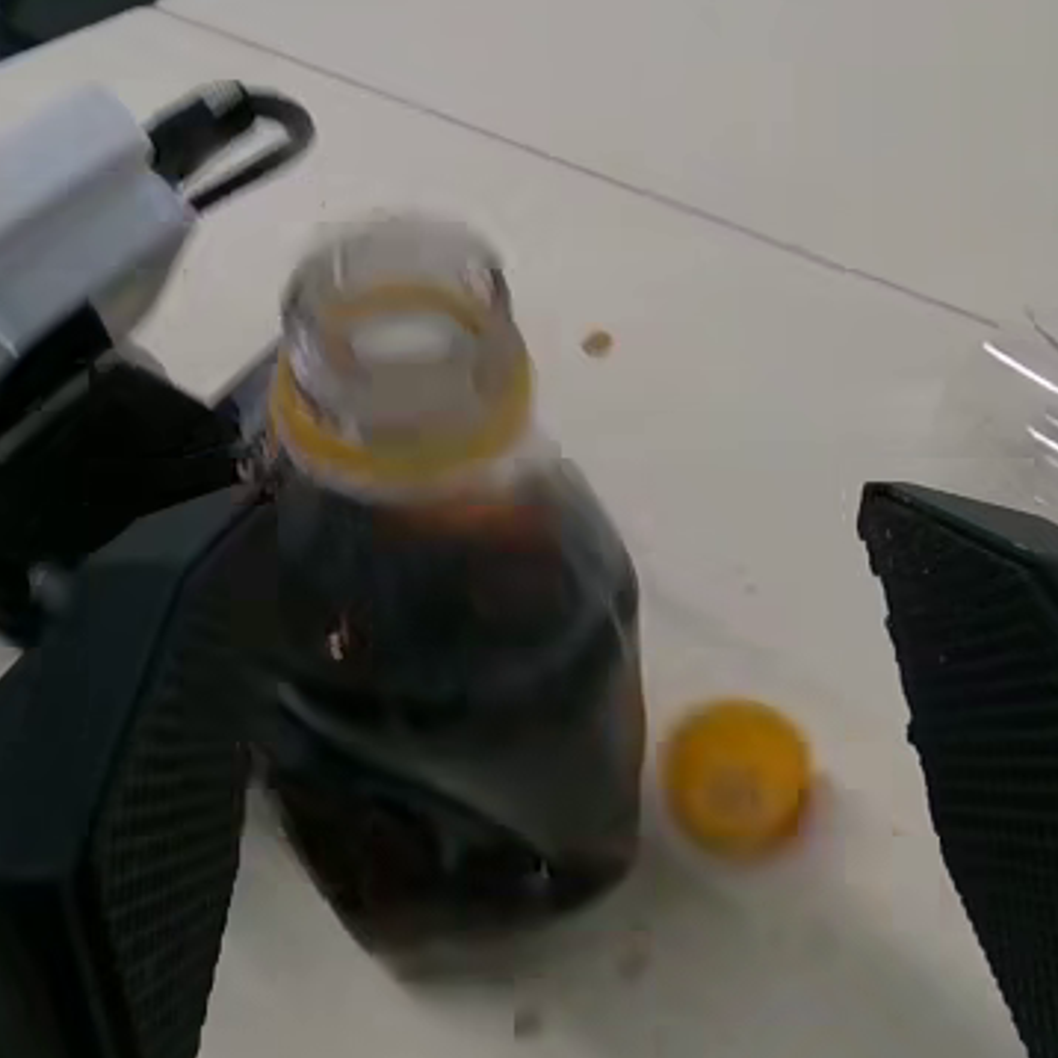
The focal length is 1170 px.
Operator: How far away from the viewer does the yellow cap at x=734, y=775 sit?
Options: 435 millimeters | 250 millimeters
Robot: 250 millimeters
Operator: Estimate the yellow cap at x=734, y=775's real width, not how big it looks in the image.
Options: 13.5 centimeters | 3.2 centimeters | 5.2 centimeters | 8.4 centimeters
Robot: 3.2 centimeters
